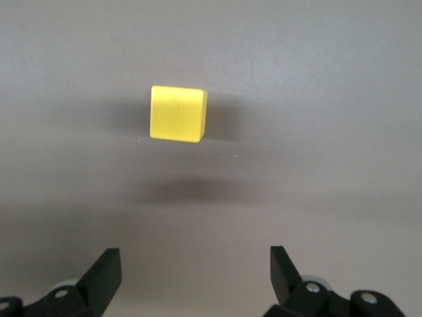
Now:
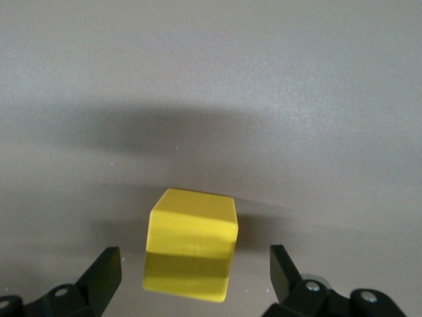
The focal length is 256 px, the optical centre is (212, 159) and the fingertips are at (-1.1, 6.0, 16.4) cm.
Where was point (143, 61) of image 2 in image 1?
out of view
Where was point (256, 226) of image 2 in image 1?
[226, 114]
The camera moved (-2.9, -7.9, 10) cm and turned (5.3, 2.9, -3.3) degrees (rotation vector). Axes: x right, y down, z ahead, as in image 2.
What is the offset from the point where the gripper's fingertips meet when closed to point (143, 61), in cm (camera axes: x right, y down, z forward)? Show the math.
In image 1: out of view, so can't triangulate
Estimated depth ≈ 17.4 cm
Right of the camera = (x − centre x) × depth ÷ focal length = (143 − 212) × 17.4 ÷ 256 = -4.7 cm
Down from the camera = (y − centre y) × depth ÷ focal length = (61 − 159) × 17.4 ÷ 256 = -6.7 cm
From the fingertips = (right, down, depth) − fingertips = (-4.7, -6.7, 17.4) − (-1.1, 6.0, 16.4) = (-3.6, -12.7, 1.0) cm
Would closing now pinch that exact spot? no
